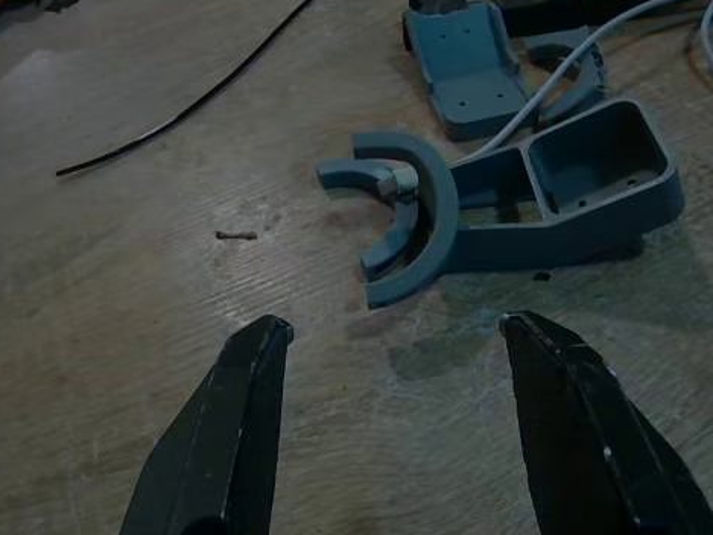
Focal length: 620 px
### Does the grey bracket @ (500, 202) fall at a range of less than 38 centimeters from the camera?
yes

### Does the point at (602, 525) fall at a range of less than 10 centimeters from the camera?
yes

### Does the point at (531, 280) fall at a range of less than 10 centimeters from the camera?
no

